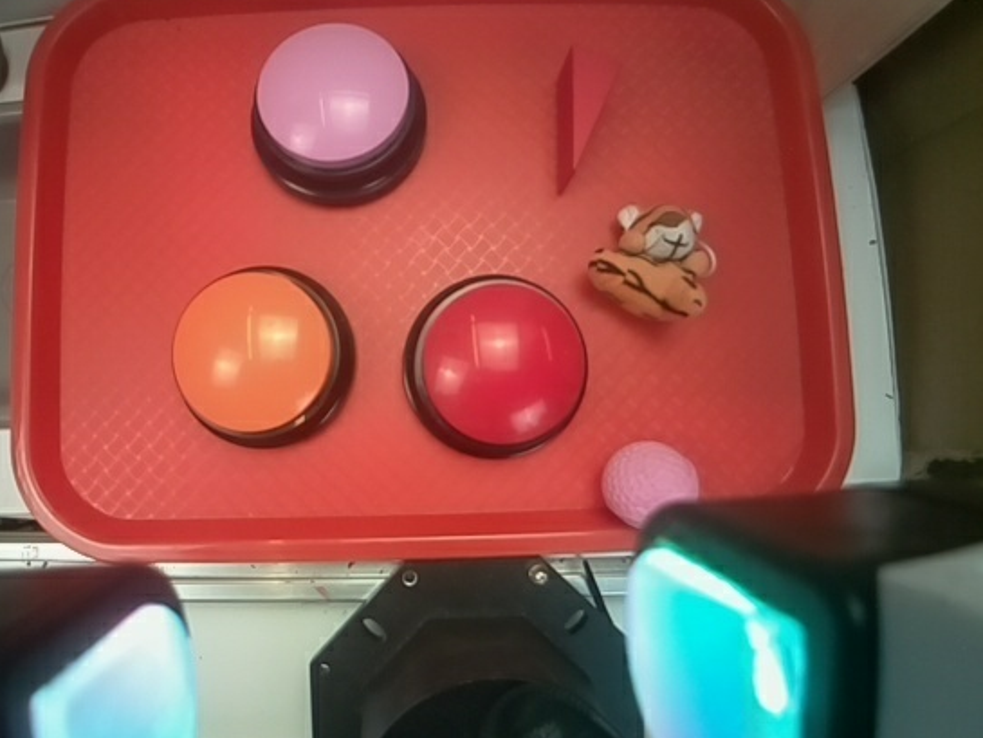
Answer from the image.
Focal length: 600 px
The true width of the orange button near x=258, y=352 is 8.1 centimeters.
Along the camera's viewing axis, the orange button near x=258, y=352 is 26.2 centimeters out.
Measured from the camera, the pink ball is 27.2 centimeters away.
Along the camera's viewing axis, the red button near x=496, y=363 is 26.4 centimeters out.
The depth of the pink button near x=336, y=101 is 27.4 centimeters.
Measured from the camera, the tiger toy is 27.2 centimeters away.
